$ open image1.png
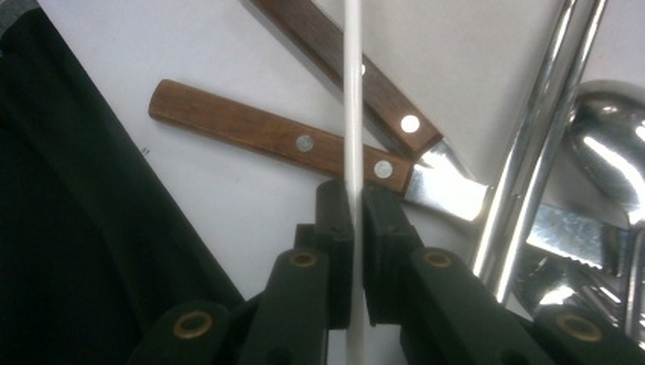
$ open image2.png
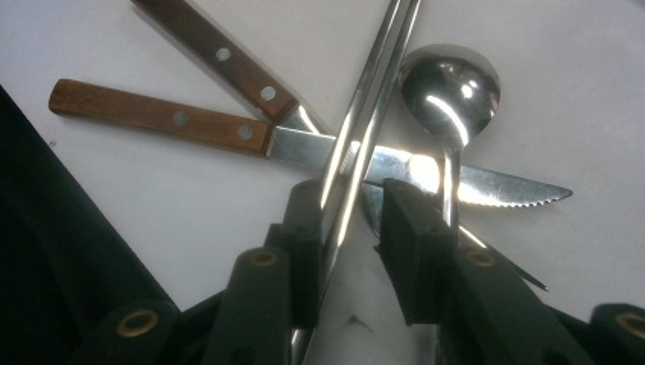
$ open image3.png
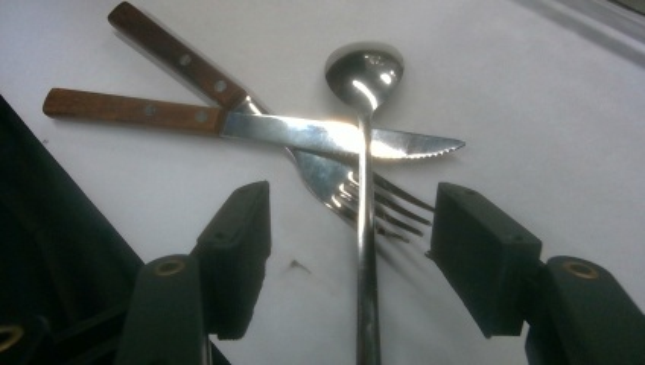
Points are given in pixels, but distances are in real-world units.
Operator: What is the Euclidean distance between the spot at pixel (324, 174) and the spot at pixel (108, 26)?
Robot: 16.1 centimetres
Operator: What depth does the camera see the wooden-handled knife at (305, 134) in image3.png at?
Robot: 14.9 centimetres
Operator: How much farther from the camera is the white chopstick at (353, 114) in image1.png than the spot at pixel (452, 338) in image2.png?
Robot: 4.0 centimetres
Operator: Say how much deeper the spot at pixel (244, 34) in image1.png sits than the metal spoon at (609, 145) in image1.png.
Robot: 2.9 centimetres
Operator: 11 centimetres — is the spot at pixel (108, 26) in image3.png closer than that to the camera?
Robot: No
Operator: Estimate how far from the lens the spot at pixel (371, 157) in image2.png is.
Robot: 12.3 centimetres
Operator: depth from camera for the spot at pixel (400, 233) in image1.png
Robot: 7.3 centimetres
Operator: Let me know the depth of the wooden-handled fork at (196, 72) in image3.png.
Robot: 16.4 centimetres
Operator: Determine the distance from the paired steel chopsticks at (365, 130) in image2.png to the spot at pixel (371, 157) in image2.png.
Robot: 1.2 centimetres
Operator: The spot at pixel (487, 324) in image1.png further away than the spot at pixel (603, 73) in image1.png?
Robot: No
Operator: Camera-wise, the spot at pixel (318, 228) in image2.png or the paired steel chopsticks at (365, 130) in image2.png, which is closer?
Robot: The spot at pixel (318, 228) in image2.png
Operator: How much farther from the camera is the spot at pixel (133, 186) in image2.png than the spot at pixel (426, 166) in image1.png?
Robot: 2.7 centimetres
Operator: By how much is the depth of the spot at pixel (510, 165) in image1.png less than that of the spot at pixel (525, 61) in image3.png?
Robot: 4.7 centimetres
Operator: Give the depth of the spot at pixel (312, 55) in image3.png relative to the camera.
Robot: 17.2 centimetres
